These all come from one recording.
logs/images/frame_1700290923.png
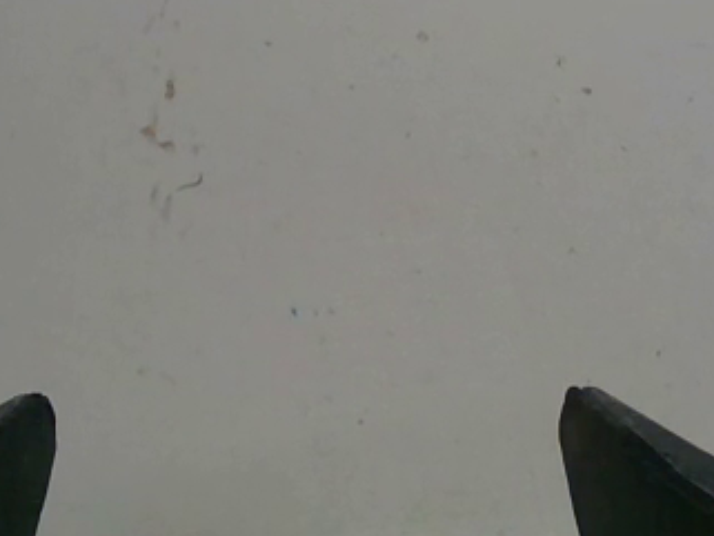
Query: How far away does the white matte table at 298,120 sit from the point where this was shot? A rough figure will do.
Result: 49 cm from the camera.
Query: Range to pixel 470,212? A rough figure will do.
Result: Maybe 47 cm.
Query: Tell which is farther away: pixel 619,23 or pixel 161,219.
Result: pixel 619,23
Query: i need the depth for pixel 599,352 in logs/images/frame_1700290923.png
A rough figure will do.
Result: Estimated at 44 cm.
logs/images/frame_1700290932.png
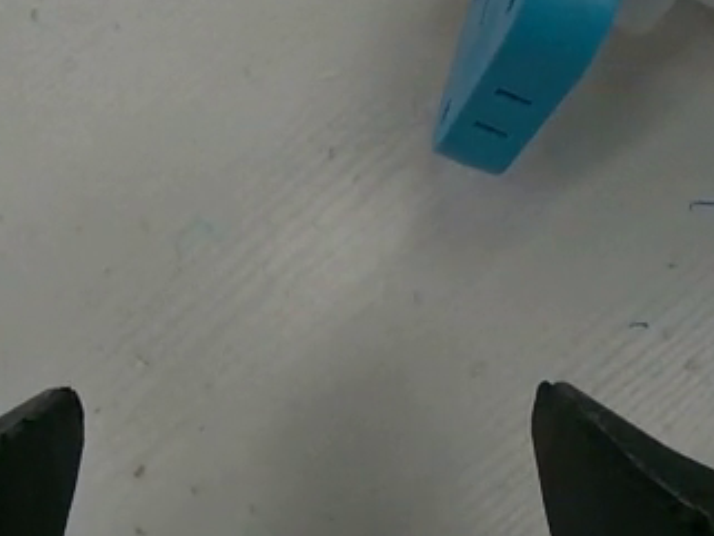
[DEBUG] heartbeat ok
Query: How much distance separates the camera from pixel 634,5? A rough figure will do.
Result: Looks like 21 cm.
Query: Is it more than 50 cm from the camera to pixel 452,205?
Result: Nope
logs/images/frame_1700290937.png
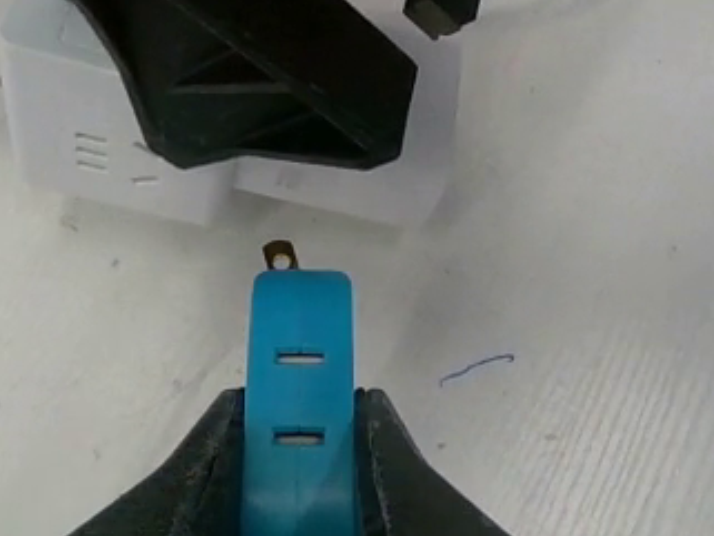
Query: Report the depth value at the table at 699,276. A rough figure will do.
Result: About 27 cm from the camera.
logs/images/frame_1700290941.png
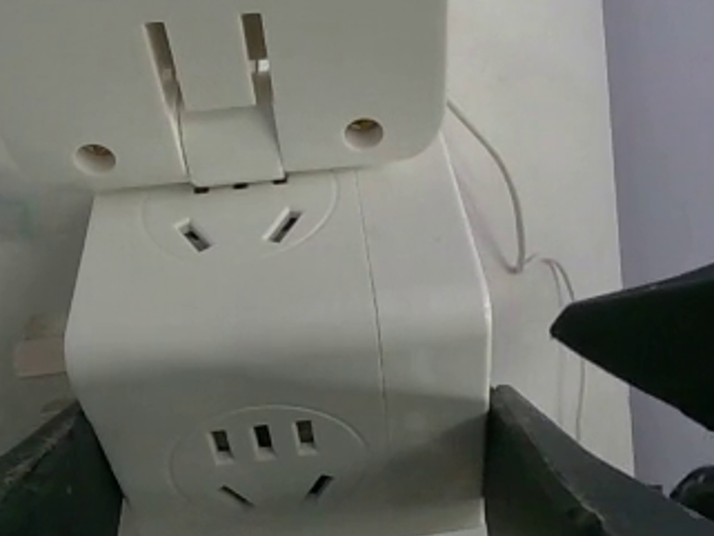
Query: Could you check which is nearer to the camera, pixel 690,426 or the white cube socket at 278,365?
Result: The white cube socket at 278,365 is closer to the camera.
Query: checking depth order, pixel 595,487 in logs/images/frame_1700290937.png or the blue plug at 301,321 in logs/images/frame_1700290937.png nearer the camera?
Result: The closer one is the blue plug at 301,321 in logs/images/frame_1700290937.png.
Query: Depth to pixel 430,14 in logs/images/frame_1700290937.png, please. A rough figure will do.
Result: About 14 cm from the camera.
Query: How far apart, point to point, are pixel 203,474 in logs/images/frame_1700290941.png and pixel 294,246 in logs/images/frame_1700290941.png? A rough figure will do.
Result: Best guess: 4 cm.
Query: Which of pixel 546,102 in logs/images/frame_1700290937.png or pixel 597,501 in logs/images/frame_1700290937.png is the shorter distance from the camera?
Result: That would be pixel 597,501 in logs/images/frame_1700290937.png.
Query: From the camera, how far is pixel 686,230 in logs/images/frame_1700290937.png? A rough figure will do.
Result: 27 cm.
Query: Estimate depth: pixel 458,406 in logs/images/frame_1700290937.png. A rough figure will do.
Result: It's 26 cm away.
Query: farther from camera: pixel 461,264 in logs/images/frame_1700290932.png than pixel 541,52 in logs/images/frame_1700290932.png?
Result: Yep
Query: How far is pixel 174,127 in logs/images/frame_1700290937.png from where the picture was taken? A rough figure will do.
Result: 19 cm.
